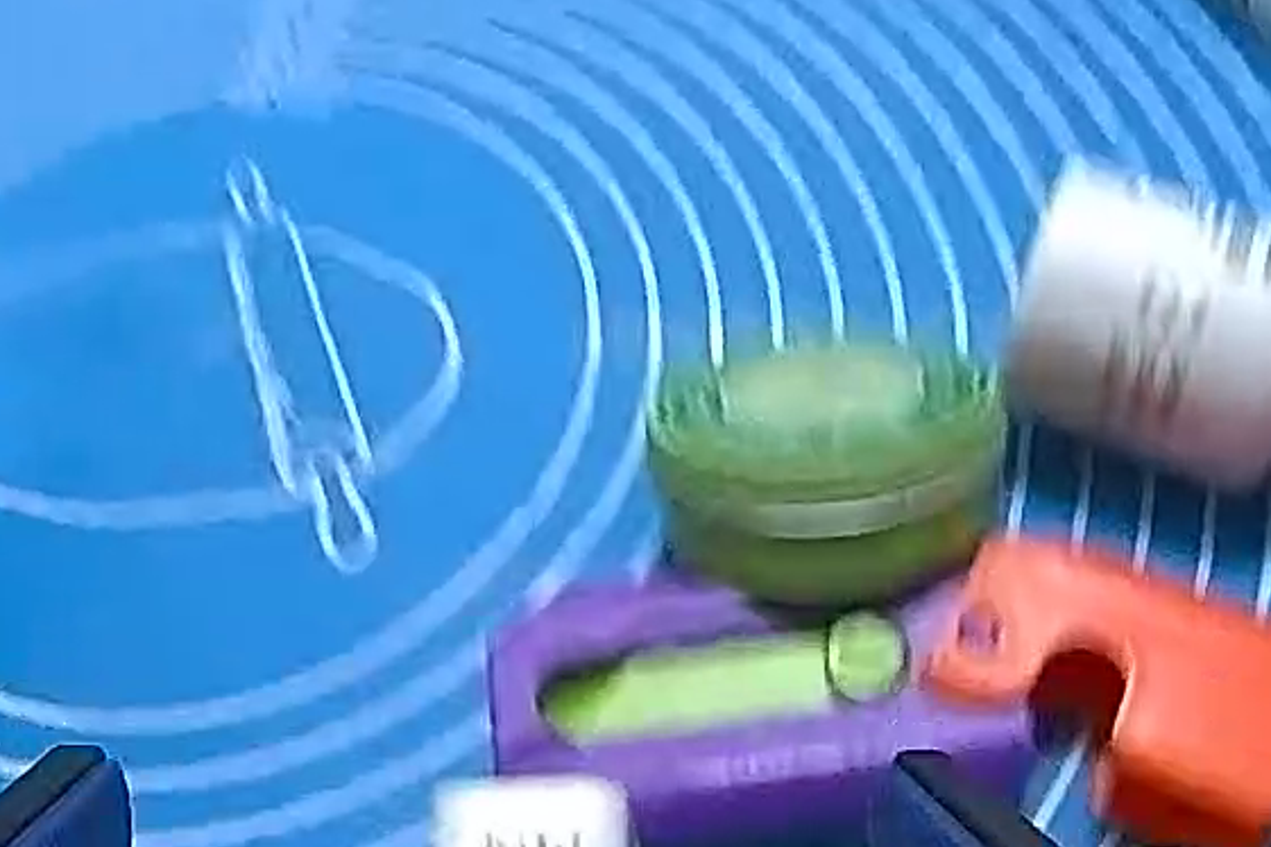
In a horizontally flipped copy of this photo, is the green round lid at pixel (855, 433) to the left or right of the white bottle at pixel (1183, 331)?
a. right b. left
a
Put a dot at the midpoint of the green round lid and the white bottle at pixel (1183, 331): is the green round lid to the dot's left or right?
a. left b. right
a
